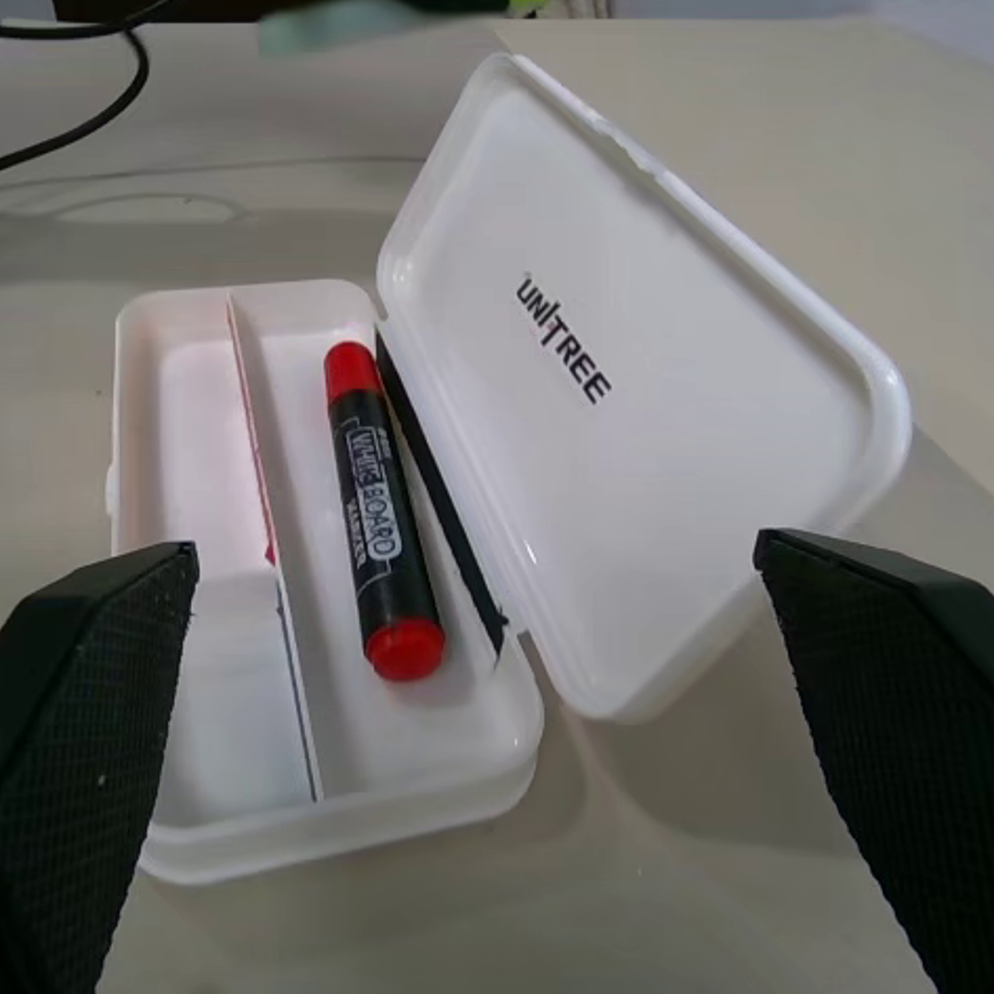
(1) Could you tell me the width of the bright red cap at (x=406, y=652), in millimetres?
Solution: It's about 15 millimetres across.
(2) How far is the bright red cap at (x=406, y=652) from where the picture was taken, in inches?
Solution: It's 6.3 inches away.
